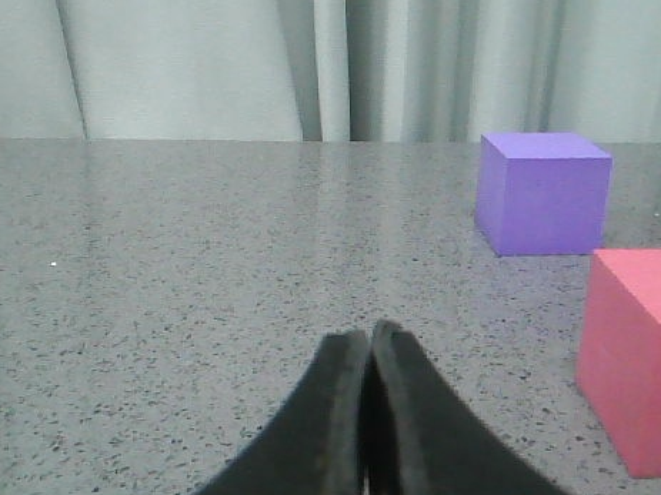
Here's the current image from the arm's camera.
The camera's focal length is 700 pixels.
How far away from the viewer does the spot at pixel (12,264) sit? About 39.8cm
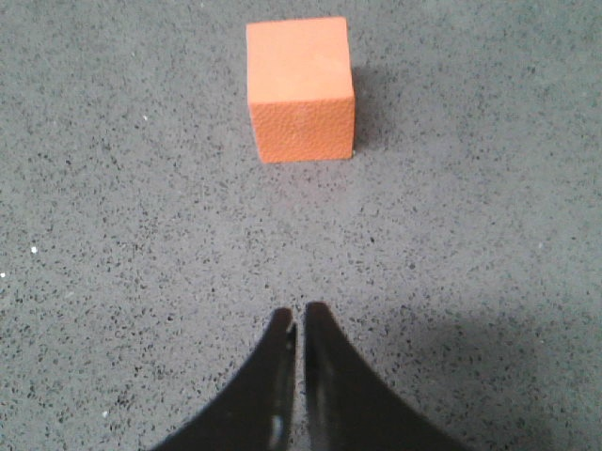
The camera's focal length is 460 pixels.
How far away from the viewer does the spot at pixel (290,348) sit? About 9.2cm
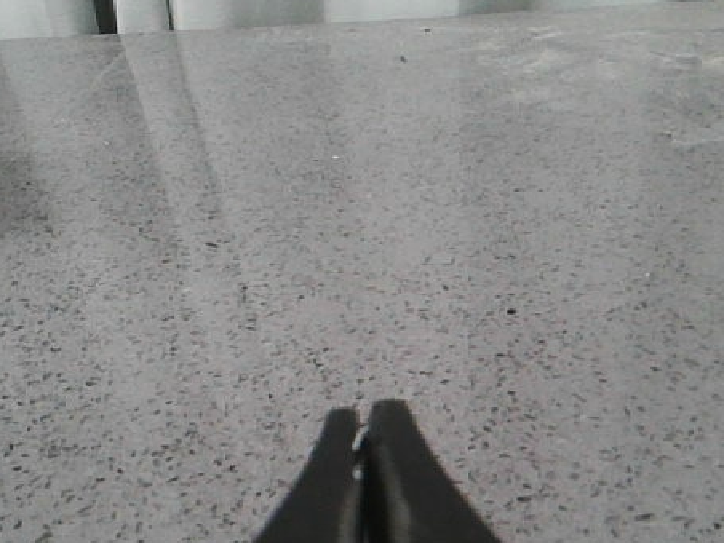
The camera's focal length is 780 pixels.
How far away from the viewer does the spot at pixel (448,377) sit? About 24.0cm
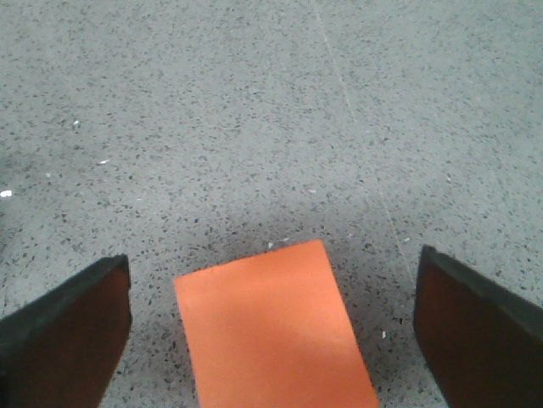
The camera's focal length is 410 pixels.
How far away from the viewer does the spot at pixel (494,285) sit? About 8.0cm
